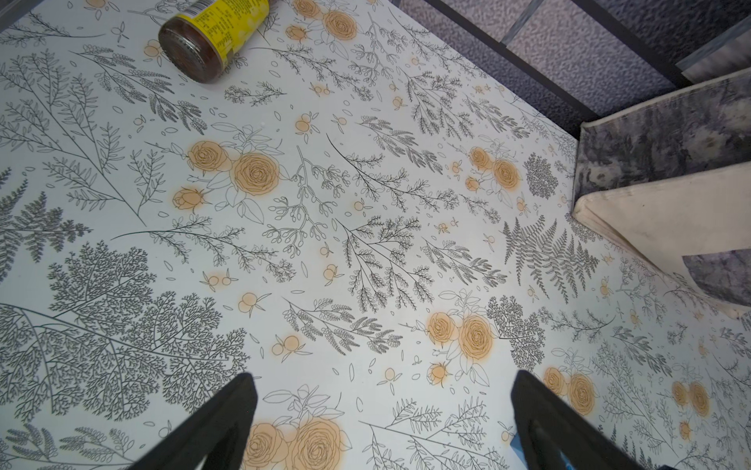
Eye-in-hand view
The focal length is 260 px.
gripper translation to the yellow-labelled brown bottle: 139 mm left, 125 mm up, 191 mm forward
